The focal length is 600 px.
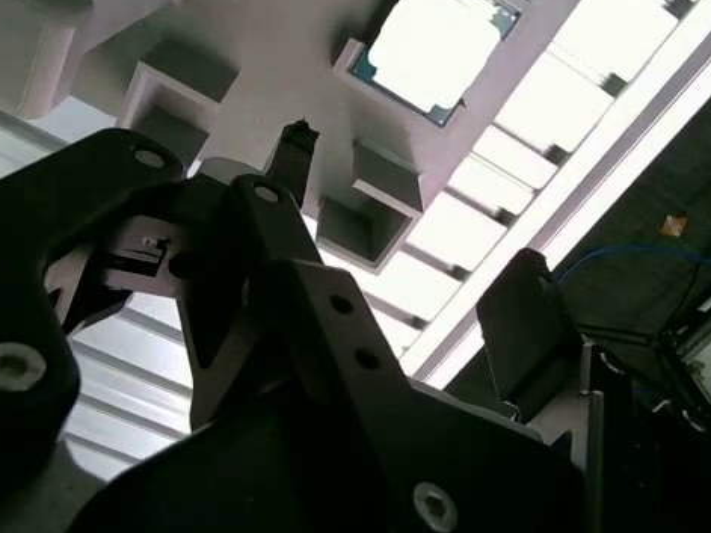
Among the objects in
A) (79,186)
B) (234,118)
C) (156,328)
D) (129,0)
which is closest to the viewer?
(79,186)

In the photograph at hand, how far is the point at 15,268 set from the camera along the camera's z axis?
7.3 centimetres

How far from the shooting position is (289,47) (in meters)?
0.25

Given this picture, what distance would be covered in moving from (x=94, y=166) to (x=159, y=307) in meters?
0.26

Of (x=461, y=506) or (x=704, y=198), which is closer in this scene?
(x=461, y=506)

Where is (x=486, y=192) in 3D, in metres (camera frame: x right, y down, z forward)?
(0.066, -0.037, 0.297)

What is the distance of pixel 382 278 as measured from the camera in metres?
0.33

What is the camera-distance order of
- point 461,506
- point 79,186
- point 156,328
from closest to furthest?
point 461,506
point 79,186
point 156,328

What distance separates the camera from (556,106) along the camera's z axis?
0.27 metres

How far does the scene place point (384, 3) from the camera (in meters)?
0.24

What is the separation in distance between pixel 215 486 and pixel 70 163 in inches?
2.31

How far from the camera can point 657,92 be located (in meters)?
0.27

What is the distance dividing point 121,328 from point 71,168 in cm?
27.9

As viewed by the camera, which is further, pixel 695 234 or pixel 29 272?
pixel 695 234

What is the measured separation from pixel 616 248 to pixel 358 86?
3.759 ft

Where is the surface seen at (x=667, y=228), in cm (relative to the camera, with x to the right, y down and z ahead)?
(64.7, -7.8, 122.4)

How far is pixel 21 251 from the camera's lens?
0.08 m

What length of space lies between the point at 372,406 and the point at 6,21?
0.10 m

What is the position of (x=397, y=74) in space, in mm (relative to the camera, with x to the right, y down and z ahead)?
(17, -79, 244)

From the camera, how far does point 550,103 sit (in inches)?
10.67

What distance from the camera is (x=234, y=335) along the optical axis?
0.332 ft

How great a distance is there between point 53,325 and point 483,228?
0.26m

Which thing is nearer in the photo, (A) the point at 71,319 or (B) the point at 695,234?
(A) the point at 71,319
